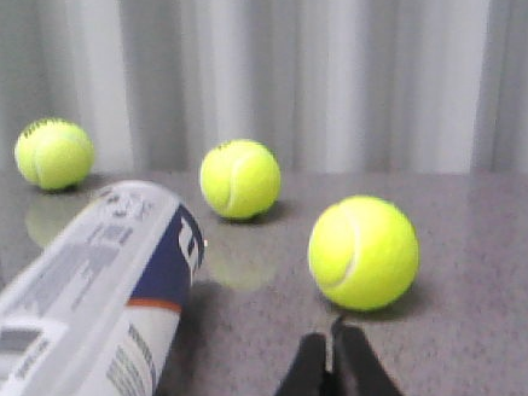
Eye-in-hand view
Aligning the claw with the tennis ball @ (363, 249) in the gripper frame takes 1.8 cm to the right and 6.4 cm down.
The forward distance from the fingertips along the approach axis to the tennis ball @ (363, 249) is 20.4 cm.
